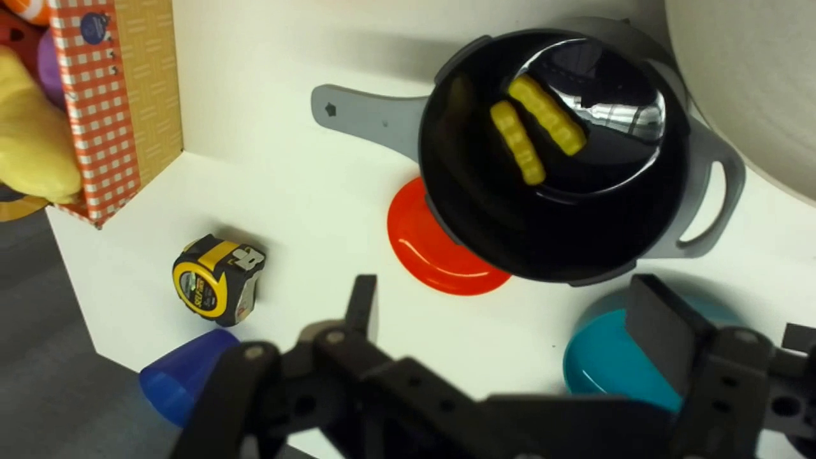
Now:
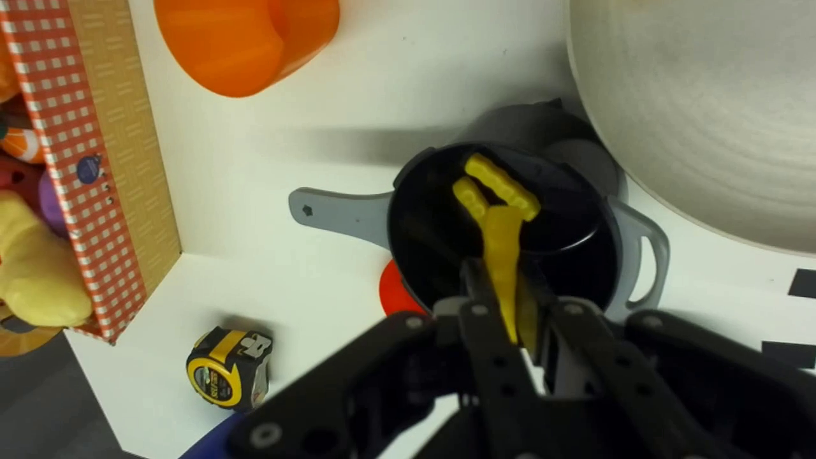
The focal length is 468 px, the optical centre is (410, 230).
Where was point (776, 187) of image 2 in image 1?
out of view
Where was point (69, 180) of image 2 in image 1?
[71, 34]
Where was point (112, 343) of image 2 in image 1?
[98, 227]
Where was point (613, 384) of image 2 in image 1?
on the gripper
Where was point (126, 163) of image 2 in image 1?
[136, 34]
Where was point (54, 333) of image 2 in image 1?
[37, 207]
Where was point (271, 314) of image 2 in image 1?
[268, 230]
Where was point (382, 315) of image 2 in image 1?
[388, 247]
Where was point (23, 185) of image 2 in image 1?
[21, 45]
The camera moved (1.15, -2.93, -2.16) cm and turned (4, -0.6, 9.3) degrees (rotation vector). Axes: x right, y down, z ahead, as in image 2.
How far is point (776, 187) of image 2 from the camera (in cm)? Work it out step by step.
Same point in image 1: out of view, so can't triangulate
Depth ≈ 23.6 cm
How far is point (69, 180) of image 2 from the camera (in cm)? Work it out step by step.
Same point in image 1: (71, 34)
Lens distortion: small
Corrected for the turn = (71, 34) rotated by (-4, 0.6, -9.3) degrees = (62, 127)
Shift in y = 127 − 180 = -53 px
Pixels from centre = 127 − 230 = -103 px
Depth = (focal length × move down − pixels from centre × move ahead) / shift = (468 × (-2.93) − (-103) × (-2.16)) / (-53) = (-1371.24 − 222.48) / (-53) = -1593.72 / (-53) = 30.1 cm
